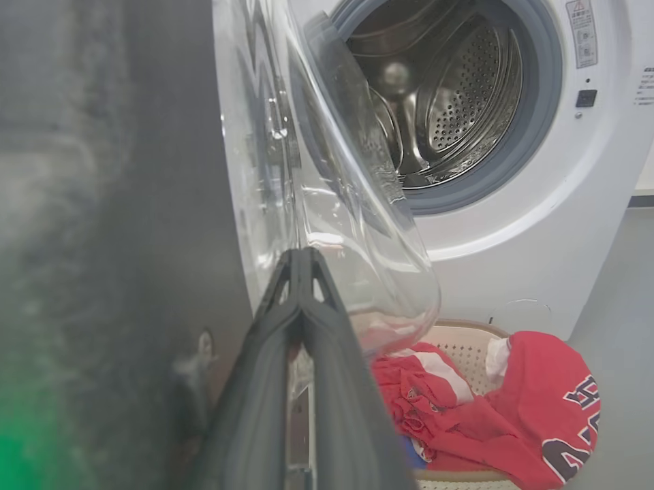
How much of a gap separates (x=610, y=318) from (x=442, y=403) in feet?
1.70

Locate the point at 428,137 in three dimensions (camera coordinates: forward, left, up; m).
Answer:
(0.845, -0.253, 0.272)

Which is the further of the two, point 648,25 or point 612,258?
point 612,258

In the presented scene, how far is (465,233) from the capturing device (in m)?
0.56

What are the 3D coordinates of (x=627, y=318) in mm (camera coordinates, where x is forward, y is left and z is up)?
(738, -661, -163)

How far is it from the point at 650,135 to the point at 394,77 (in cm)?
50.5

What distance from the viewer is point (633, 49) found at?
38.8cm

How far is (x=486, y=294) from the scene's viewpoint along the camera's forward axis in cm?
60.7

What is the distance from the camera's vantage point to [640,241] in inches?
37.99

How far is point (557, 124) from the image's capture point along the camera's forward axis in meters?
0.46

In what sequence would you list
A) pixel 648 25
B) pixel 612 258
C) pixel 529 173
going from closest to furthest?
pixel 648 25 < pixel 529 173 < pixel 612 258

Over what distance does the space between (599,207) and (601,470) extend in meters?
0.39

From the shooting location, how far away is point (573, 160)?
484 mm

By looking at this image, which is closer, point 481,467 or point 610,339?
point 481,467

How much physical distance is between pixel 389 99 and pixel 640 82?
1.605 feet

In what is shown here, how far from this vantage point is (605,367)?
64.3 cm

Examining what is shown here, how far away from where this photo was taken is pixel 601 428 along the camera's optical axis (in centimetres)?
54.4

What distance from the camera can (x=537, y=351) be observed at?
0.44 m

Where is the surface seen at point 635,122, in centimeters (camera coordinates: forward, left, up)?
(43.3, -40.7, 16.2)

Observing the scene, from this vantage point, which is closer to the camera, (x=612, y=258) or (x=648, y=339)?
(x=648, y=339)

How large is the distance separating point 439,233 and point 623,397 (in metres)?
0.44

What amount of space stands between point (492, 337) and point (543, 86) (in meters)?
0.38

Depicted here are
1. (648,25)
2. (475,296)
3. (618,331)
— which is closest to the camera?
(648,25)
